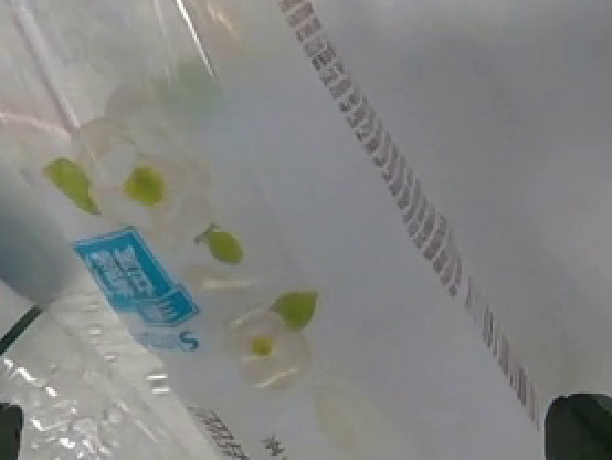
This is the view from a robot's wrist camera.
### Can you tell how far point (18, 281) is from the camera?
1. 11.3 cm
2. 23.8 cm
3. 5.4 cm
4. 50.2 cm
2

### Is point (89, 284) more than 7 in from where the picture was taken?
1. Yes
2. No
1

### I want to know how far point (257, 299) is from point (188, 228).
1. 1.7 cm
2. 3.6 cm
1

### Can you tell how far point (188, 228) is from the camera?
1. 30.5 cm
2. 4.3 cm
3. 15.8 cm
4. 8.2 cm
3

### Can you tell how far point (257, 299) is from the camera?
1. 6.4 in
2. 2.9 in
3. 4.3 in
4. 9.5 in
1

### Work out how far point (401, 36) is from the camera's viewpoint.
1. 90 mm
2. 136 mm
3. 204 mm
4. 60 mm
3

